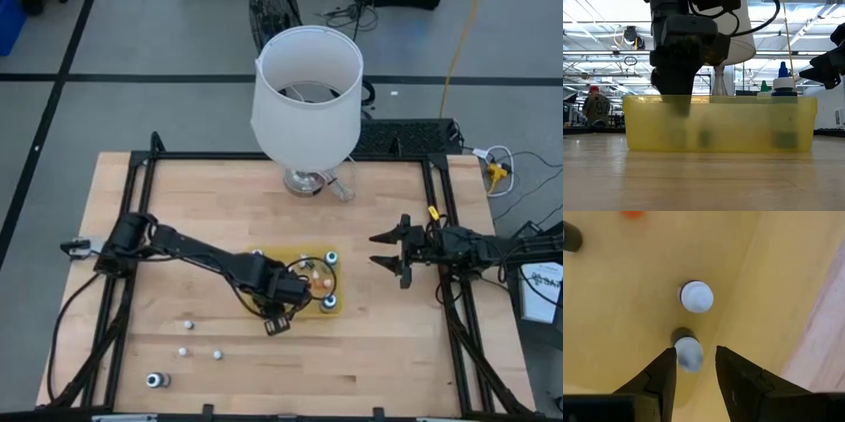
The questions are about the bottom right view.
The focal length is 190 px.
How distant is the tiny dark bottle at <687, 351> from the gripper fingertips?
0.005 meters
